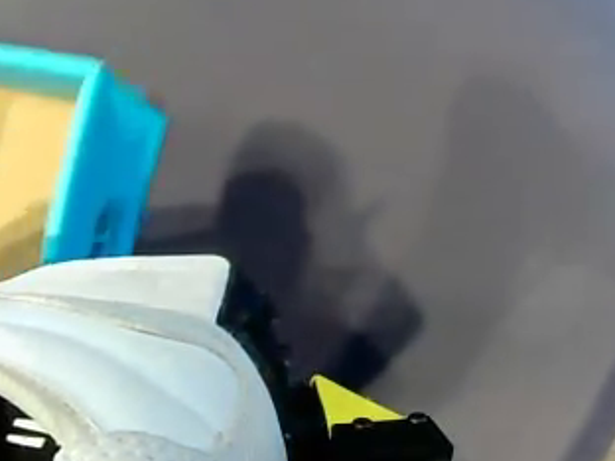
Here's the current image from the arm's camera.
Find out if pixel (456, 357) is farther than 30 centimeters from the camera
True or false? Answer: True.
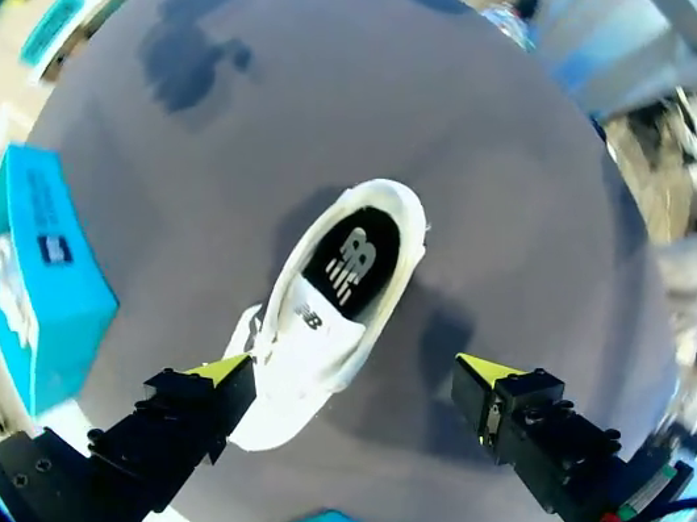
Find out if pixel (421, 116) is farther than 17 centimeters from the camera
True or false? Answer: True.
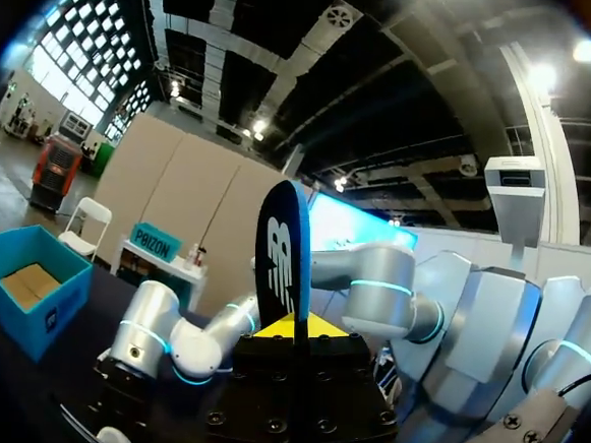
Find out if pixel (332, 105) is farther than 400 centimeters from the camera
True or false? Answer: True.
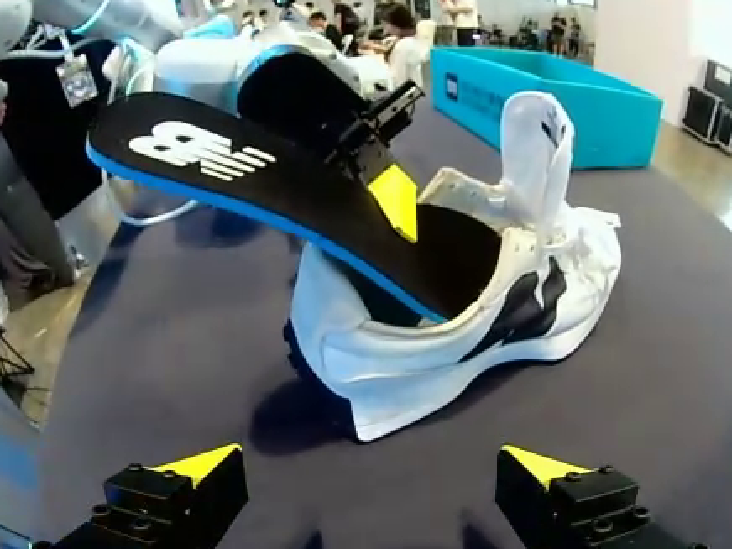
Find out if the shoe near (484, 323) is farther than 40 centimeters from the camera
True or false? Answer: False.
